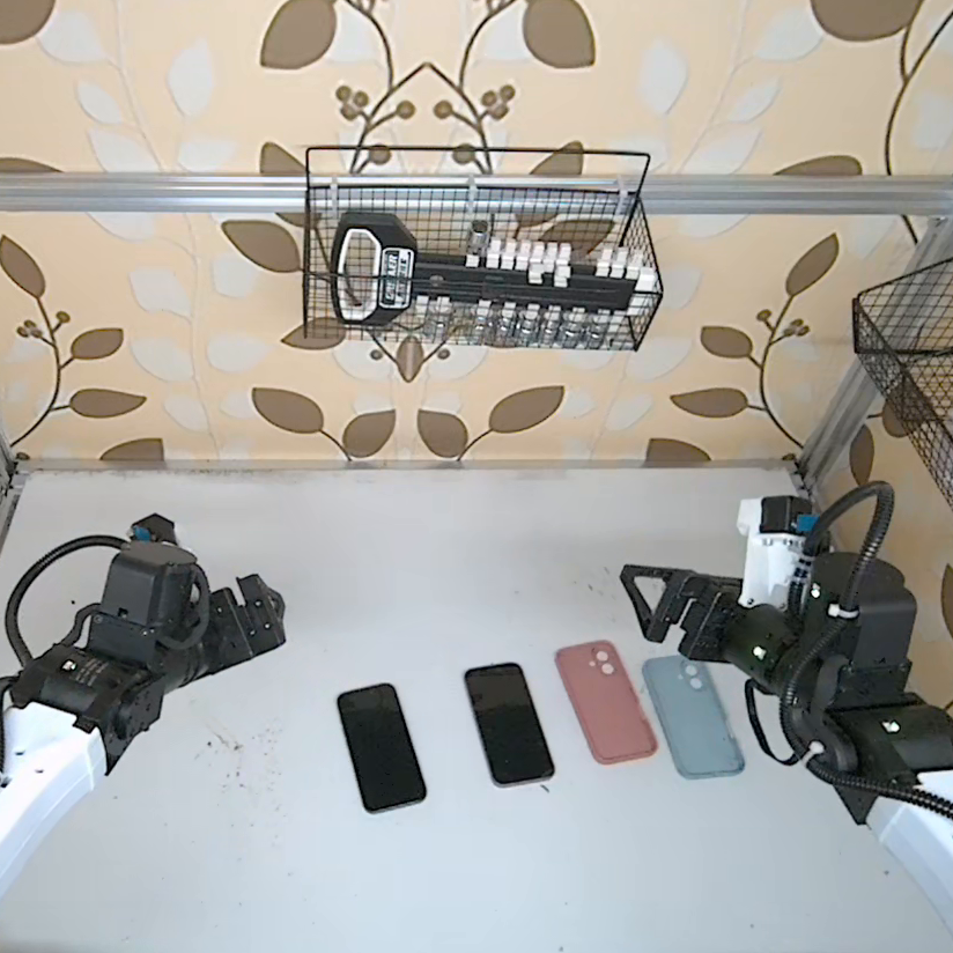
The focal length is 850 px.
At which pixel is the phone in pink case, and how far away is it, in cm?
(515, 748), 94.7 cm
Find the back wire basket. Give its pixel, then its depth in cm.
(465, 245), 82.2 cm
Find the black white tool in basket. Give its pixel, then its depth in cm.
(377, 273), 85.2 cm
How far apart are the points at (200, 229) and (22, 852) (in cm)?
73.6
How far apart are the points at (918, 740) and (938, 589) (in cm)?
57.3
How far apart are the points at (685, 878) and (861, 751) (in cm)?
44.7
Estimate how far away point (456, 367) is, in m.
1.135
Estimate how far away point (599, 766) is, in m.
0.941
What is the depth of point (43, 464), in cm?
126.1
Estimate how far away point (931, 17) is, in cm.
80.9
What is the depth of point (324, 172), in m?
0.923
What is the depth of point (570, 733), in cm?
96.1
